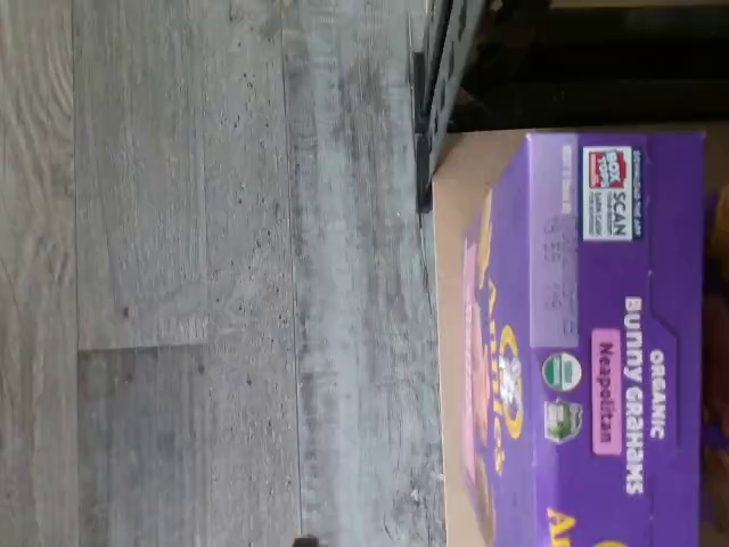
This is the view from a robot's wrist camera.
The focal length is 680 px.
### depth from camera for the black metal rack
32 centimeters

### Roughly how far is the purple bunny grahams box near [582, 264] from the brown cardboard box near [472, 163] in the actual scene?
22 centimeters

